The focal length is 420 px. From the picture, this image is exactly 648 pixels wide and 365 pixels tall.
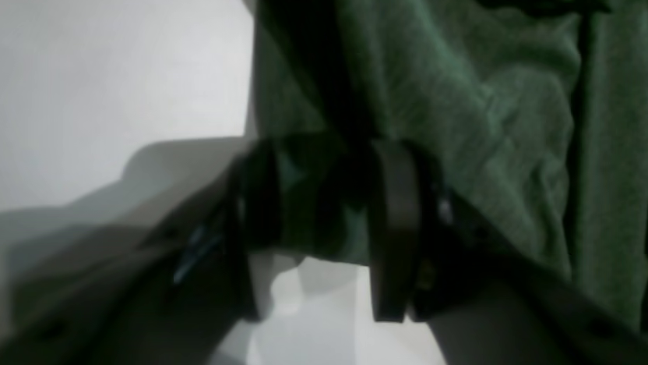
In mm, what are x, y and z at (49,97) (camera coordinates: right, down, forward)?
(-56, -17, 87)

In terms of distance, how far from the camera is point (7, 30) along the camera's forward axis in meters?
0.082

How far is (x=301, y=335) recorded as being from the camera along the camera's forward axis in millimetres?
129

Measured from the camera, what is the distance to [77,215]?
0.313 ft

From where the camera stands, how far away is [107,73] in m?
0.092

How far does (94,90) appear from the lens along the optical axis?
9.1 cm

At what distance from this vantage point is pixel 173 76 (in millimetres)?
99

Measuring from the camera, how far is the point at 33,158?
0.292 ft

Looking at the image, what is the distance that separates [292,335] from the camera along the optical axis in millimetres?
128

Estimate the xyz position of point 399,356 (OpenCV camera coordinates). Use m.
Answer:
(0.027, 0.063, 0.152)

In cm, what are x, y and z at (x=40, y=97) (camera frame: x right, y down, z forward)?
(-5.8, -1.7, 8.7)

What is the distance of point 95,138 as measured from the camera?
0.093 metres
